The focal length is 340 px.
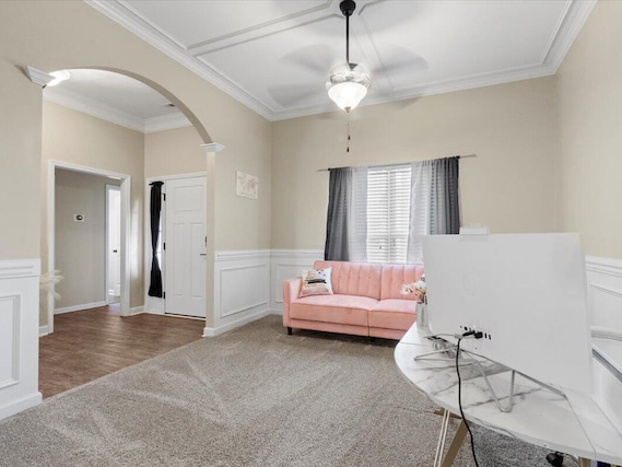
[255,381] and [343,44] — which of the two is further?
[343,44]

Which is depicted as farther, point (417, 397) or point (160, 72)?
point (160, 72)

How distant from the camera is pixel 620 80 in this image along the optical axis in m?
2.18

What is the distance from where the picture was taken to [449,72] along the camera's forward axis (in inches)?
154

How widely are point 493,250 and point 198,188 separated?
15.6 feet

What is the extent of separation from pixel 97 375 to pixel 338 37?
12.3ft

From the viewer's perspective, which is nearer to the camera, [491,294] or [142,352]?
[491,294]

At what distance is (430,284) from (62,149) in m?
5.10

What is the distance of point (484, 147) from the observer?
4025 millimetres

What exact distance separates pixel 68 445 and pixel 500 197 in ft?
14.6

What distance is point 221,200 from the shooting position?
4.19m

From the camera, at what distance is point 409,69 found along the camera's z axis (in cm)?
383

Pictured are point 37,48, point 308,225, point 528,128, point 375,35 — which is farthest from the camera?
point 308,225

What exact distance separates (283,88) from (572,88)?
123 inches

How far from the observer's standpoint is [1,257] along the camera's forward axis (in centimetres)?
220

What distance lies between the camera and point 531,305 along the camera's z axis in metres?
0.82

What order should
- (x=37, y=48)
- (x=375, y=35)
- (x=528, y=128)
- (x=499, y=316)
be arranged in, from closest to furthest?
(x=499, y=316) → (x=37, y=48) → (x=375, y=35) → (x=528, y=128)

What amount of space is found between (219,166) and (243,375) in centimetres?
245

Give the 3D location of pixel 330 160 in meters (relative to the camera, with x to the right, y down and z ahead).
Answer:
(0.29, -1.05, 4.83)

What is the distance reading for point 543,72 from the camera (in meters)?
3.74

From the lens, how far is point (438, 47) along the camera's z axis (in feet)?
11.2

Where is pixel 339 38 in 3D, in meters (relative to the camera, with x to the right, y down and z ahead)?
(0.28, -1.89, 3.27)

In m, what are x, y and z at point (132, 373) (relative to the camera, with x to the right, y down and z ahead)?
(-1.52, 1.20, 2.91)
